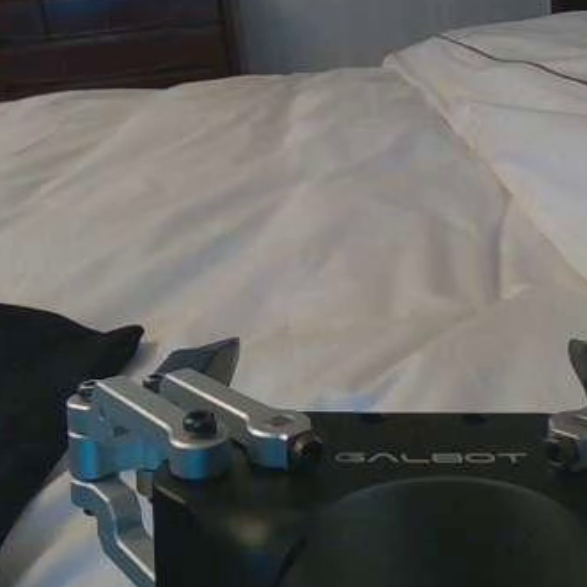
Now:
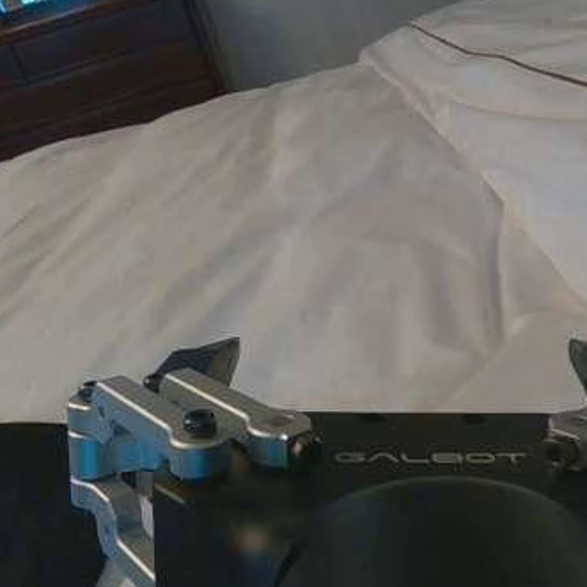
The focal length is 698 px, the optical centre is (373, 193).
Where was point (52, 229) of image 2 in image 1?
[60, 158]
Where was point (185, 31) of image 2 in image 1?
[213, 16]
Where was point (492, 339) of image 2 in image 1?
[488, 299]
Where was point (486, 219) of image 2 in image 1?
[493, 205]
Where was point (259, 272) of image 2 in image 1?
[264, 216]
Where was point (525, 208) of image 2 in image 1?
[534, 197]
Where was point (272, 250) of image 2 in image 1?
[279, 201]
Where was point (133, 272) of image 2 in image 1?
[138, 201]
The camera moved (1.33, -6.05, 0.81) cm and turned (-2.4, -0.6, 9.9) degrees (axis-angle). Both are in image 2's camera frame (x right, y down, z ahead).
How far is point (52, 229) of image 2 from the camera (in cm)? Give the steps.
Match in image 1: (60, 158)
Lens distortion: small
With the camera's turn undone = (60, 158) rotated by (2.4, 0.6, -9.9) degrees = (64, 183)
Disparity in y = 183 - 229 = -46 px
Pixels from centre = 183 - 193 = -10 px
Depth = (focal length * move down - pixels from centre * move ahead) / disparity = (698 * (-6.05) - (-10) * 0.81) / (-46) = (-4222.9 - (-8.1)) / (-46) = -4214.8 / (-46) = 91.6 cm
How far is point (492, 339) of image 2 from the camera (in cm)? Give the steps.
Match in image 1: (488, 299)
Lens distortion: small
With the camera's turn undone = (488, 299) rotated by (2.4, 0.6, -9.9) degrees = (509, 248)
Disparity in y = 248 - 339 = -91 px
Pixels from centre = 248 - 193 = 55 px
Depth = (focal length * move down - pixels from centre * move ahead) / disparity = (698 * (-6.05) - 55 * 0.81) / (-91) = (-4222.9 - 44.55) / (-91) = -4267.45 / (-91) = 46.9 cm
